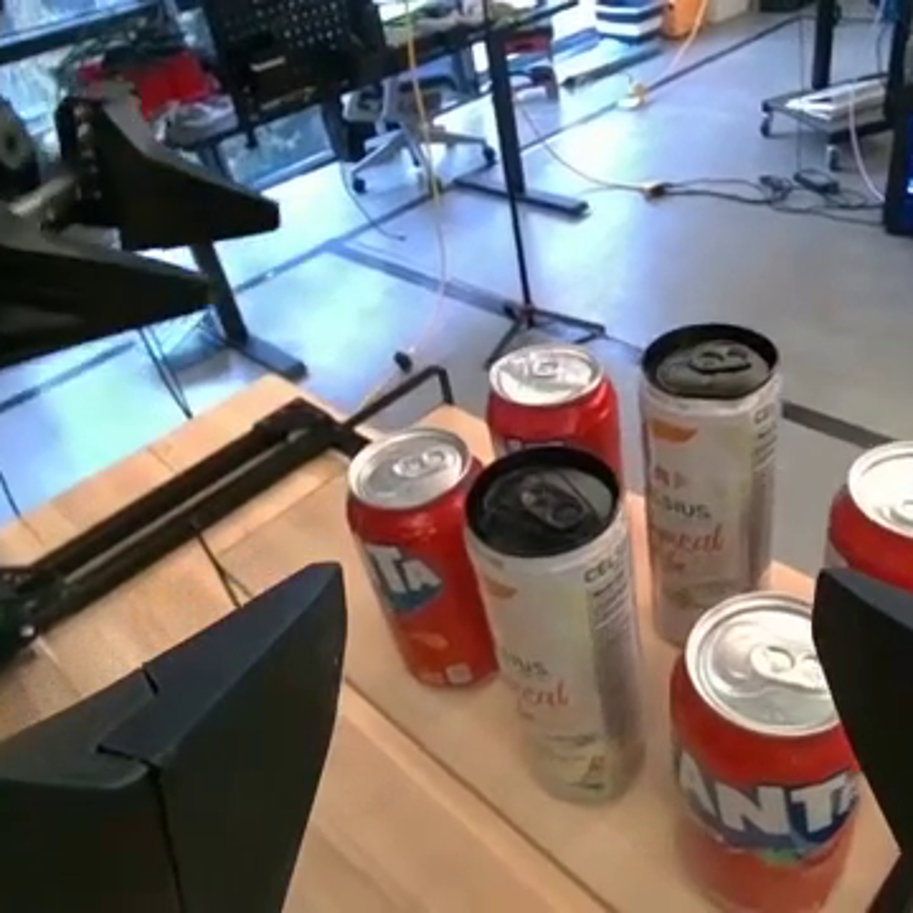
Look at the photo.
What is the remaining forward travel for the fingers to reach the red can seen at (414, 470)? I need it in cm.
Answer:
Roughly 23.7 cm.
Is the red can seen at (414, 470) on the left or right of the gripper as seen in the photo?
Answer:
Left.
What distance along the pointing axis separates the jaws from the white can seen at (549, 541)? I need it in cm.
Answer:
Roughly 14.2 cm.
is it lined up with the white can seen at (549, 541) within 2.6 cm or not
Return a boolean.
Answer:
False
